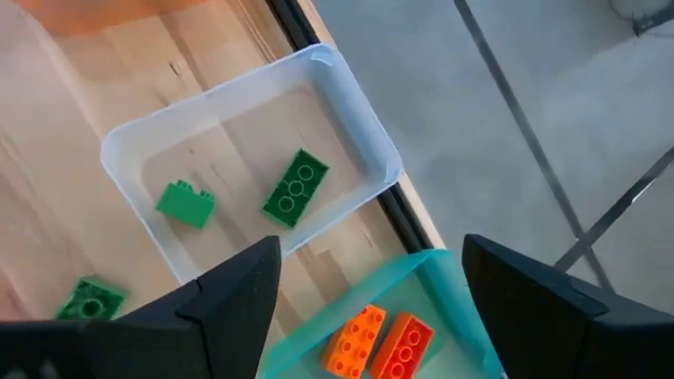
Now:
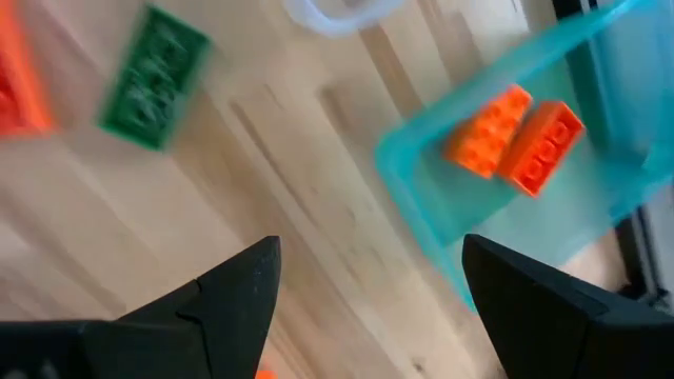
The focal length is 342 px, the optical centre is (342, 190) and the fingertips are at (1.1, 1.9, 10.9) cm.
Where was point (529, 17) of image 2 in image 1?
[382, 250]
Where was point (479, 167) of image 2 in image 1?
[347, 374]
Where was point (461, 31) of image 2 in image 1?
[330, 264]
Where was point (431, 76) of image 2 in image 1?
[307, 298]
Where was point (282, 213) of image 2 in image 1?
out of view
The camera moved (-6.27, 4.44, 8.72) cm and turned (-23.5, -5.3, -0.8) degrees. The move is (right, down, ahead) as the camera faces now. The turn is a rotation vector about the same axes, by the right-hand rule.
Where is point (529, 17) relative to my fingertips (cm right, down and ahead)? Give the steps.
Match in image 1: (382, 250)
Lens distortion: small
Corrected for the turn = (382, 250) rotated by (23.5, 5.3, 0.8) degrees = (416, 108)
Parallax in x = 416 − 529 = -113 px
Pixels from centre = 416 − 342 = 74 px
Depth = (focal length × move right − pixels from centre × move ahead) ÷ parallax = (342 × (-6.27) − 74 × 8.72) ÷ (-113) = (-2144.34 − 645.28) ÷ (-113) = -2789.62 ÷ (-113) = 24.7 cm
Right of the camera ≈ 13.7 cm
Down from the camera ≈ -12.7 cm
From the fingertips = (right, down, depth) − fingertips = (13.7, -12.7, 24.7) − (1.1, 1.9, 10.9) = (12.6, -14.6, 13.8) cm
Would closing now pinch that exact spot? no
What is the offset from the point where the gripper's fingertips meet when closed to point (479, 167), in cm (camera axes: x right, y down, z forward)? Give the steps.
Match in image 1: (347, 374)
Lens distortion: small
Corrected for the turn = (347, 374) rotated by (23.5, 5.3, 0.8) degrees = (375, 219)
Parallax in x = 375 − 479 = -104 px
Pixels from centre = 375 − 342 = 33 px
Depth = (focal length × move right − pixels from centre × move ahead) ÷ parallax = (342 × (-6.27) − 33 × 8.72) ÷ (-104) = (-2144.34 − 287.76) ÷ (-104) = -2432.1 ÷ (-104) = 23.4 cm
Right of the camera = (x − centre x) × depth ÷ focal length = (479 − 342) × 23.4 ÷ 342 = 9.4 cm
Down from the camera = (y − centre y) × depth ÷ focal length = (167 − 190) × 23.4 ÷ 342 = -1.6 cm
From the fingertips = (right, down, depth) − fingertips = (9.4, -1.6, 23.4) − (1.1, 1.9, 10.9) = (8.3, -3.5, 12.5) cm
Would closing now pinch that exact spot? no
